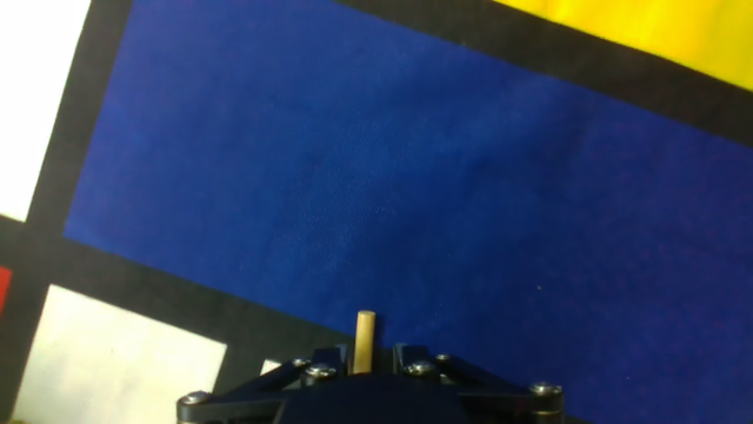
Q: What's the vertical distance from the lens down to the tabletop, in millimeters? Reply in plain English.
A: The camera is at 270 mm.
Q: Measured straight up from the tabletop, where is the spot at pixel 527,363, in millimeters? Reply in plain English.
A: It's 0 mm up.
